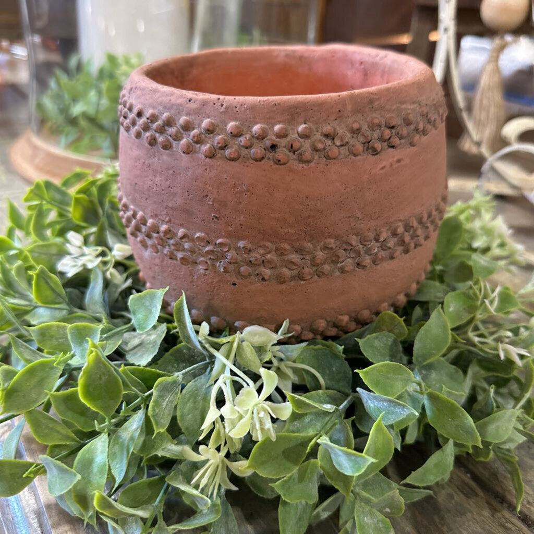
Q1. Which is nearer in depth, pixel <142, 85> or the wooden round tray at <48, 159>?
A1. pixel <142, 85>

Q2. Depth check: which is nearer the camera, the terra cotta planter at <284, 183> or pixel <124, 2>?
A2. the terra cotta planter at <284, 183>

Q3. Pixel <321, 270> or pixel <302, 55>: which one is farther away from the camera?
A3. pixel <302, 55>

Q4. What's the as-the-crow-flies distance from the wooden round tray at <48, 159> to the terra cotta planter at <284, 183>?
A4. 15.2 inches

Q5. How far is pixel <124, 2> from pixel <142, 85>?
A5. 12.5 inches

Q6. Give the 3D distance separating pixel <302, 55> and pixel <321, 270>.
A6. 6.2 inches

